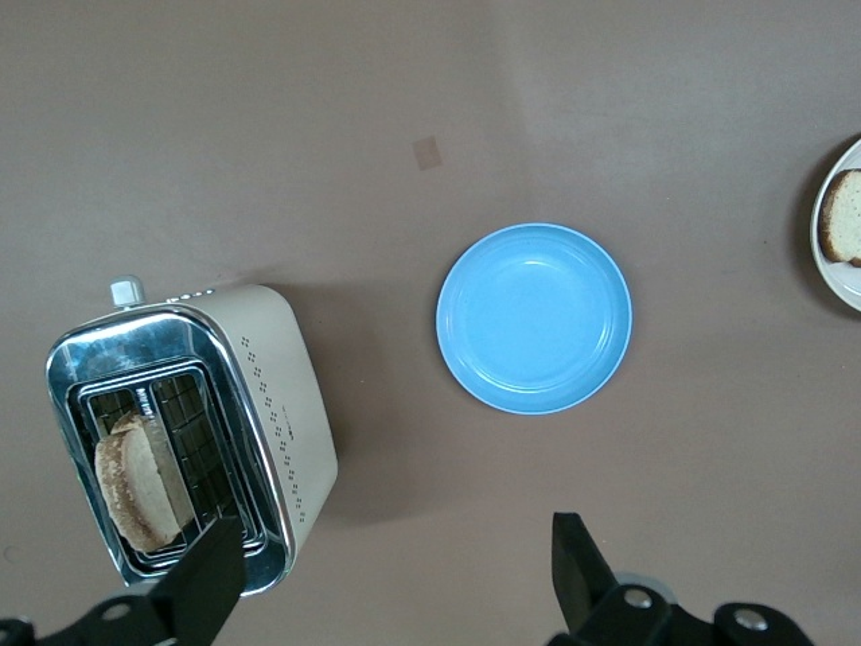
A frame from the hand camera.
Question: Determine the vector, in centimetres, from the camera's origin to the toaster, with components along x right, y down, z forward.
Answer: (-16.6, 2.7, 38.9)

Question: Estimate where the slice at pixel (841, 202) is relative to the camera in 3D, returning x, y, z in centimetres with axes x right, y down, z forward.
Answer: (40.0, -12.4, 50.9)

